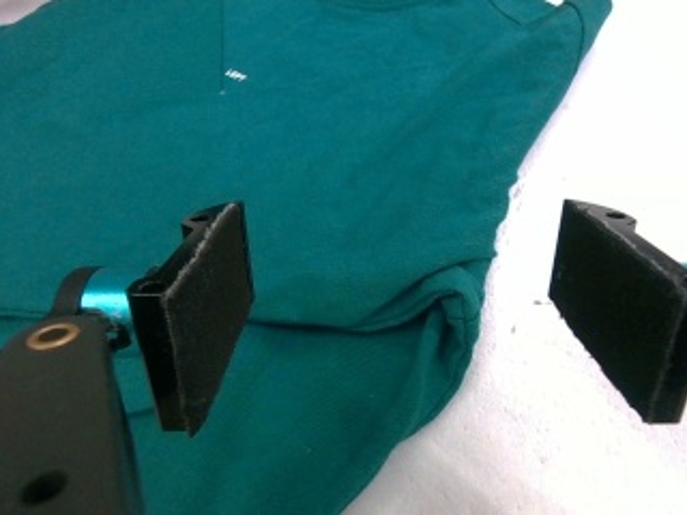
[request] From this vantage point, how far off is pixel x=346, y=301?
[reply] around 16.0 cm
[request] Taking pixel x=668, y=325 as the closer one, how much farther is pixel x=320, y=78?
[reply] around 16.2 cm
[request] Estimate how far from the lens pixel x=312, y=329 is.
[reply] around 15.9 cm
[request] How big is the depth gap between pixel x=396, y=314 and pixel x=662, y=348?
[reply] around 7.9 cm
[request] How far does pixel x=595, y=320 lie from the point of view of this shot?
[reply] around 9.2 cm
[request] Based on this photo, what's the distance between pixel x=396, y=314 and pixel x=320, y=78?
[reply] around 13.9 cm
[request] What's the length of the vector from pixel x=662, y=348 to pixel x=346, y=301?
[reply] around 10.0 cm
